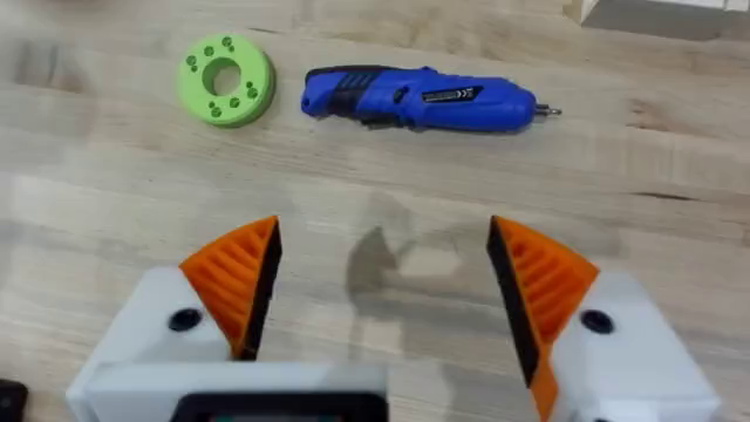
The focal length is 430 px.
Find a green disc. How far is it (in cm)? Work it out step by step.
Pixel: (223, 52)
Endpoints: (178, 80), (273, 80)
Span in pixels = 273 - 178 = 95 px
Physical span ≈ 9.1 cm
Depth = focal length * physical span / span in pixels = 430 * 9.1 / 95 = 41.2 cm
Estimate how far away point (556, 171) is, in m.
0.388
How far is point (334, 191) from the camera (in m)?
0.404
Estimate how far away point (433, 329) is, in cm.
38.6
